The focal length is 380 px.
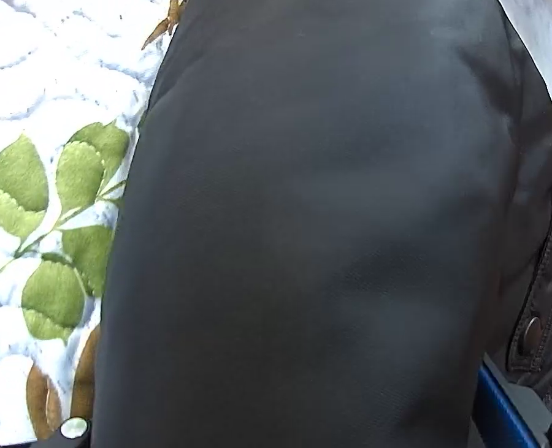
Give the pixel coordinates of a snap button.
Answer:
[532,325]

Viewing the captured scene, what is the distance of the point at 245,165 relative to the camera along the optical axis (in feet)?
0.246

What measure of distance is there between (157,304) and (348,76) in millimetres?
63

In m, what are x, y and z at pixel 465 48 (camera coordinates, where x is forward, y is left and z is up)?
(0.088, -0.050, 0.050)

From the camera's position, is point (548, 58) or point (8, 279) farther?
point (548, 58)

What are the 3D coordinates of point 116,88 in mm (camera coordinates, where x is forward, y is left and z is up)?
(109, 52, 44)

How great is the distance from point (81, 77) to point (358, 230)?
0.315 feet

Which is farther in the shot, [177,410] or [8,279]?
[8,279]

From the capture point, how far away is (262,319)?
0.218 feet

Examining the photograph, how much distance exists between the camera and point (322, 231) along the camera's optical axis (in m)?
0.071

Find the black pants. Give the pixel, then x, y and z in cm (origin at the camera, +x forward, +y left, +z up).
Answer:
(321, 218), at (7.1, -0.9, 0.1)

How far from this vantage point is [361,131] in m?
0.076

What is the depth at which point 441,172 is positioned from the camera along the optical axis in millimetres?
77

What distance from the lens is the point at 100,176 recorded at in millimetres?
102

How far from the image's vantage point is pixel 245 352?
6.5cm

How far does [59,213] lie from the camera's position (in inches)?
3.69

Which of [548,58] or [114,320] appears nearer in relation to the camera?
[114,320]

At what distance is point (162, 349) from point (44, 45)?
10.0 centimetres
